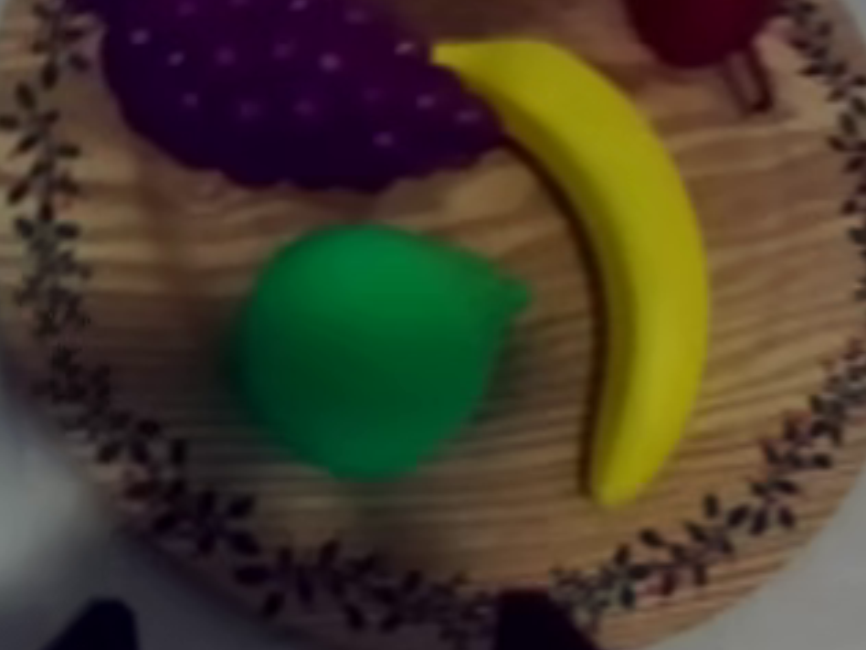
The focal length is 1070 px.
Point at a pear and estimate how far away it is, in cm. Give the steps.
Position in the image: (376, 316)
Edge pixels: (250, 297), (483, 400)
Size in the image = √((483 - 250)² + (400 - 297)²) = 255 px
True size ≈ 6.0 cm
Distance = focal length · true size / size in the image = 1070 · 6.0 / 255 = 25.2 cm
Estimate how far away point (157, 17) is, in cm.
25.5
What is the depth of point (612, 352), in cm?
29.1
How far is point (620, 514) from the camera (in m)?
0.295
